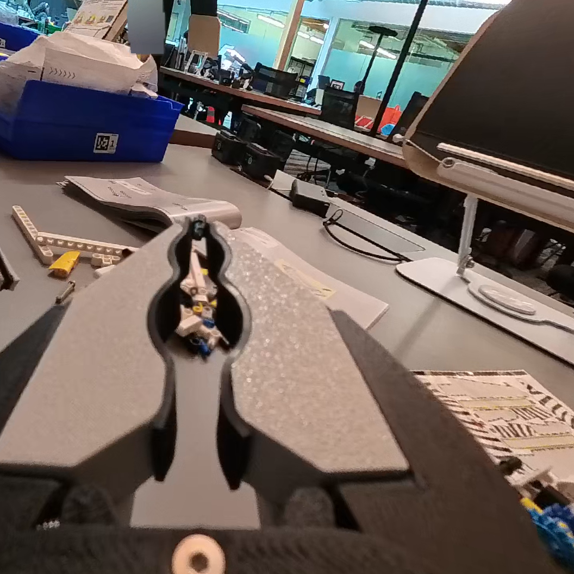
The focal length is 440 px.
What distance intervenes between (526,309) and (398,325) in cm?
21.2

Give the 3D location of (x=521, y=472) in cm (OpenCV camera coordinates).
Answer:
(13.2, 10.8, 30.1)

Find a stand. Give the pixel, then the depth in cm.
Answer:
[549, 188], 47.7 cm

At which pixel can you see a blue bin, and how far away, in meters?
[63, 124], 0.519 meters

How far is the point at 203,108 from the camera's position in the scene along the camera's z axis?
3630mm

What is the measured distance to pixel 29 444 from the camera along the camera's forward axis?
61mm

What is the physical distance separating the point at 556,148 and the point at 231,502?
45.8 centimetres

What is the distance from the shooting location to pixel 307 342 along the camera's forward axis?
0.292 feet

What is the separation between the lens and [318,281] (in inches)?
18.30

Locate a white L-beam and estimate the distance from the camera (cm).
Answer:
(69, 243), 33.1 cm

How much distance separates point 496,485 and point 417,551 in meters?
0.017

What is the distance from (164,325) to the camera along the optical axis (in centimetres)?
9.6

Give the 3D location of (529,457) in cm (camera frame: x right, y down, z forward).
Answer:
(14.5, 10.5, 32.0)

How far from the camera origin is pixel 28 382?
70mm

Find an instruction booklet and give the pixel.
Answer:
(148, 198)

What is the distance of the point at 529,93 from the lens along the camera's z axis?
0.506 meters

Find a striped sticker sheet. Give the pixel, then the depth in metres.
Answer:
(515, 418), 0.363 metres

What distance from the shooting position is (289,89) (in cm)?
336.0
